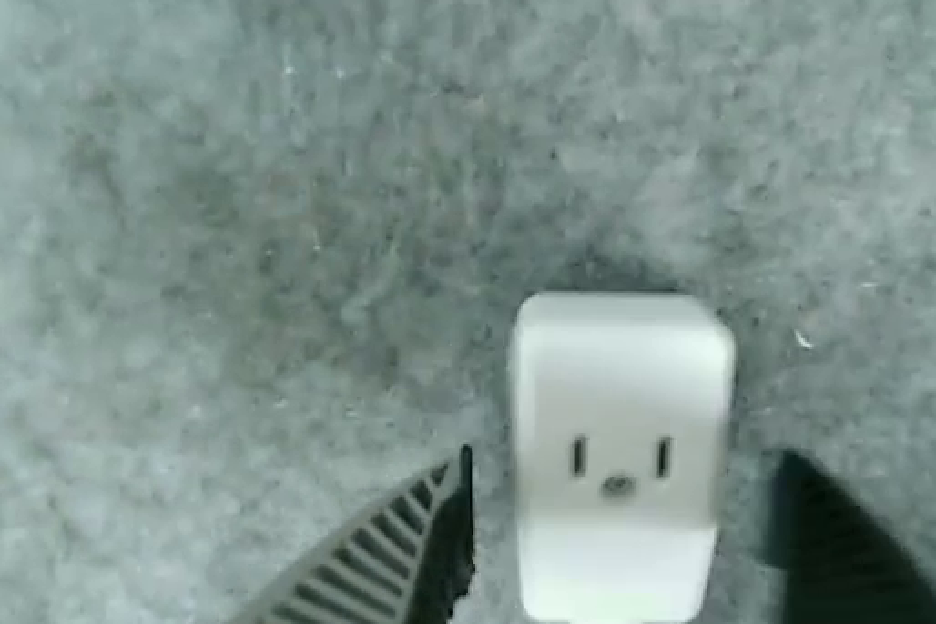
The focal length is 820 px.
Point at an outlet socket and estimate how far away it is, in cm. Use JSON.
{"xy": [621, 442], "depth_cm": 10.8}
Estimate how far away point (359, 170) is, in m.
0.129
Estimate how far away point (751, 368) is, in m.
0.131
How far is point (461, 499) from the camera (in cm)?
11.4
